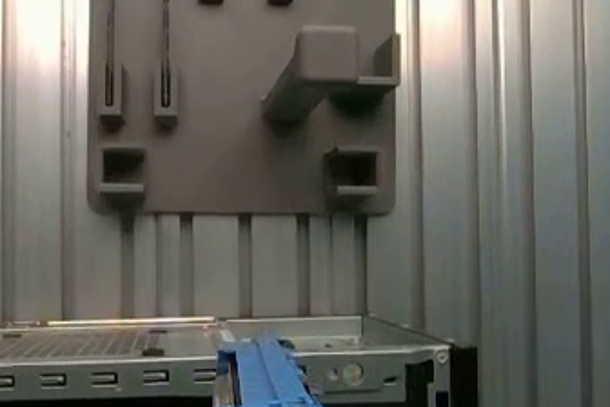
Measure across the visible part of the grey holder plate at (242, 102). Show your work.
Actual size ≈ 20.1 cm
Opposite edges: (91, 51), (398, 51)
Size in pixels = 398 − 91 = 307 px
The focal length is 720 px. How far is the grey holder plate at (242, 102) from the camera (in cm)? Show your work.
Distance from the camera = focal length × actual size / size in pixels = 720 × 20.1 / 307 = 47.1 cm
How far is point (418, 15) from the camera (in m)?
0.500
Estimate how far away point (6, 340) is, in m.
0.384
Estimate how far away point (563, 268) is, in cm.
49.7
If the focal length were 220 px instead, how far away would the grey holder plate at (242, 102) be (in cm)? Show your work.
Distance from the camera = focal length × actual size / size in pixels = 220 × 20.1 / 307 = 14.4 cm
